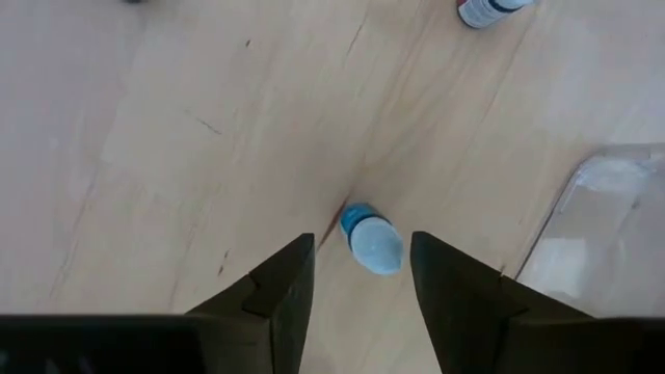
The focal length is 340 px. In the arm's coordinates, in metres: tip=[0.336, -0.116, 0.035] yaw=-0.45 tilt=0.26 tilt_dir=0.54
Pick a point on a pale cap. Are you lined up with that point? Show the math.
Pale cap: pixel (370, 240)
Where the gripper would land: (366, 249)
Offset right in the image ≈ 0.000 m
Offset up in the image ≈ 0.004 m
Image right, in the arm's axes = (cos(yaw), sin(yaw)) = (cos(-0.45), sin(-0.45)) = (0.900, -0.435)
Image up, in the arm's axes = (-sin(yaw), cos(yaw)) = (0.435, 0.900)
Move = offset right · image right + offset up · image up = 0.000 · (0.900, -0.435) + 0.004 · (0.435, 0.900) = (0.002, 0.004) m
Target = tip + move = (0.336, -0.116) + (0.002, 0.004) = (0.338, -0.112) m
Length of the move = √(0.002² + 0.004²) = 0.004 m
Lined up (within 0.02 m)? 0.004 < 0.02, so yes
